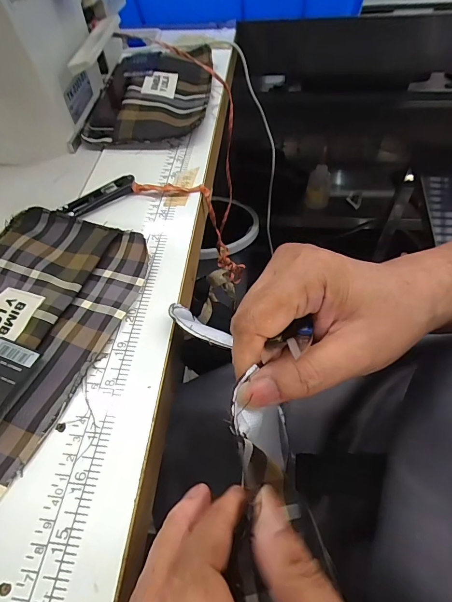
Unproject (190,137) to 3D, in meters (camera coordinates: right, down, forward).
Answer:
(-0.035, -0.163, 0.358)

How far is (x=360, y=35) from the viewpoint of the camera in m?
0.581

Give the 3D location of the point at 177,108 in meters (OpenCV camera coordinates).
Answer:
(-0.051, -0.204, 0.380)

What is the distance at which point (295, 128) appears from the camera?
1162mm

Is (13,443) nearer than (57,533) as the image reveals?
No

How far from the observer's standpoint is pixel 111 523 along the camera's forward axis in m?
0.171

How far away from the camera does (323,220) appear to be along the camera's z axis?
101.0 centimetres

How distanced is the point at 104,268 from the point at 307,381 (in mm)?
172

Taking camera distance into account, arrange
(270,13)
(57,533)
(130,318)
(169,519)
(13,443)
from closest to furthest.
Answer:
(169,519)
(57,533)
(13,443)
(130,318)
(270,13)

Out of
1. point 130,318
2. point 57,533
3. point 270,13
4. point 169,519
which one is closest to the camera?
point 169,519

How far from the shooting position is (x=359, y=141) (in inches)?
44.71

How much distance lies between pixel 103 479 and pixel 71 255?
0.161m

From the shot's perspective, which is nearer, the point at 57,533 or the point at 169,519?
the point at 169,519

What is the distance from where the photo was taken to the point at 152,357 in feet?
0.724

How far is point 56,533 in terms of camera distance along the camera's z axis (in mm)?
170

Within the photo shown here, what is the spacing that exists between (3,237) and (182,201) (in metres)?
0.143

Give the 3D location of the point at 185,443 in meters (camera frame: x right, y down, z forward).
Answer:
(-0.038, 0.132, 0.333)

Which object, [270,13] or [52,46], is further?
[270,13]

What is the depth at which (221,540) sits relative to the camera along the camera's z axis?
0.432 ft

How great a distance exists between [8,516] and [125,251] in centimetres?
17.1

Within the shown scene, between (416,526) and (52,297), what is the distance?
244 millimetres

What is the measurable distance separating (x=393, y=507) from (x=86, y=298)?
0.221 m

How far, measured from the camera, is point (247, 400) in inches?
6.49
